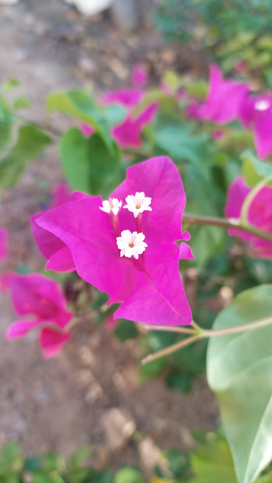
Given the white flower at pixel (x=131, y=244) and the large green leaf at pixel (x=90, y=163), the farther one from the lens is the large green leaf.
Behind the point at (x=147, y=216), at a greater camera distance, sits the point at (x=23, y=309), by 56 millimeters.
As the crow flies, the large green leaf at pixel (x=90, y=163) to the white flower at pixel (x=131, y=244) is 91 millimeters.
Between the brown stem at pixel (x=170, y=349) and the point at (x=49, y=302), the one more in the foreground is the brown stem at pixel (x=170, y=349).
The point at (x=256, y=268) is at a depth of 299 millimeters.
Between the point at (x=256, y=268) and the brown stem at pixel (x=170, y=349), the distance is 169 millimeters.
